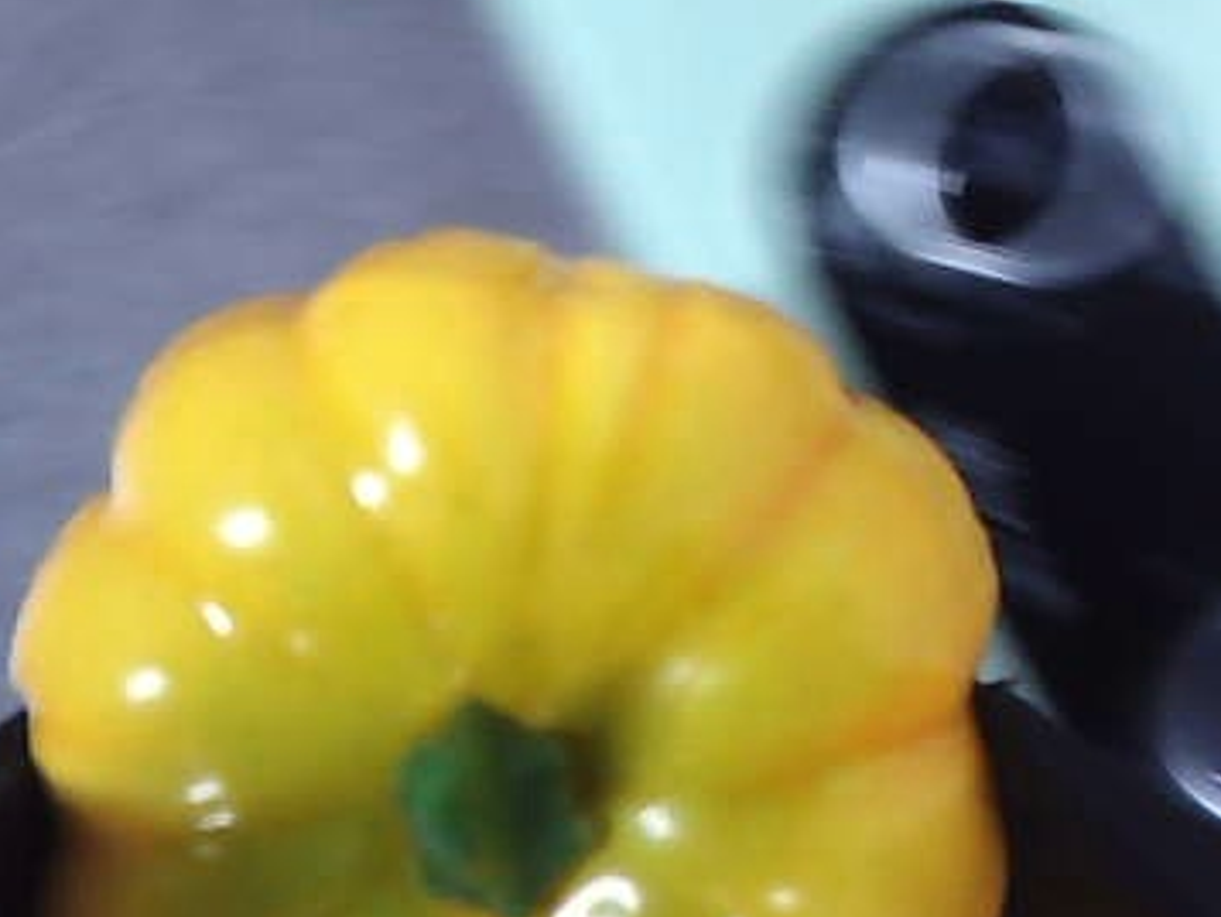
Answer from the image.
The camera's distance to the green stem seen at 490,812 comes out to 9.2 cm.
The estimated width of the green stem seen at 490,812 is 1.3 cm.
